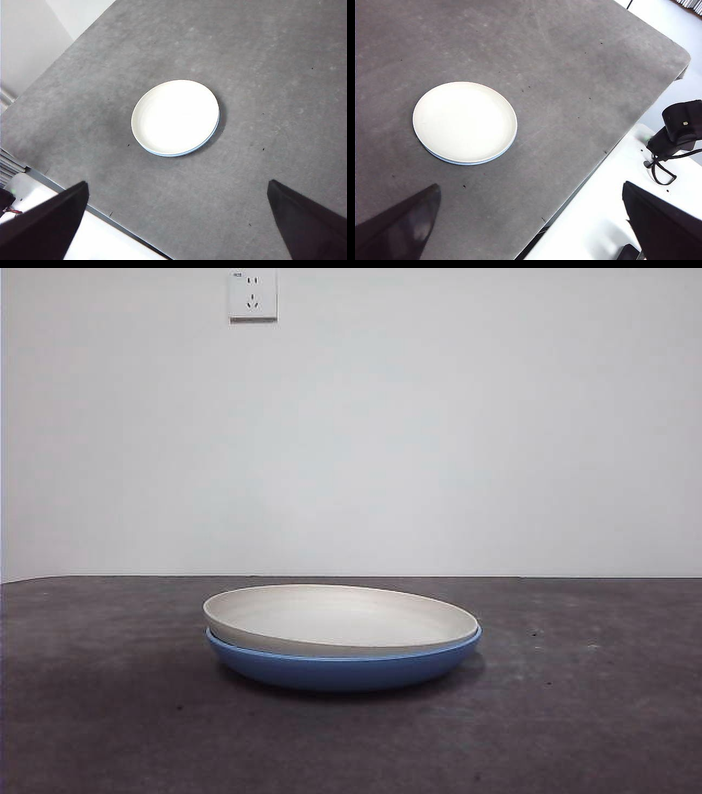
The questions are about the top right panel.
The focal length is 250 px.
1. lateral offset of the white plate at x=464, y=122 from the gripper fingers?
14.6 centimetres to the left.
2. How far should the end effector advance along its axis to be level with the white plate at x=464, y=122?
Around 39.2 centimetres.
